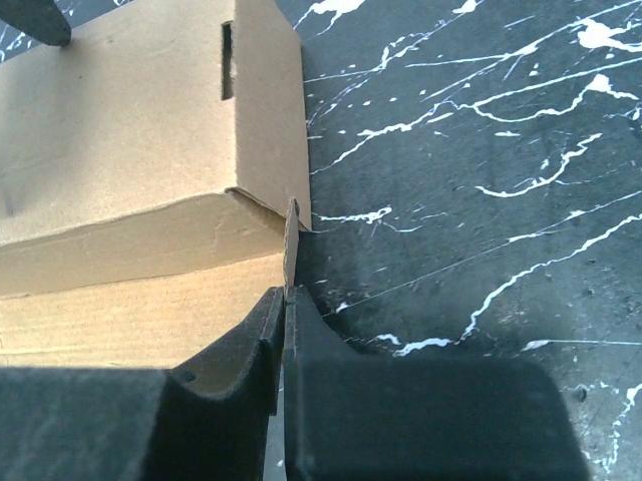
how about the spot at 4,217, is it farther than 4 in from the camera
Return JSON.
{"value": true}
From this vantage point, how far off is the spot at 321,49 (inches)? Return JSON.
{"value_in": 7.5}
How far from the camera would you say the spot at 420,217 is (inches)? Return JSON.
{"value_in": 6.1}
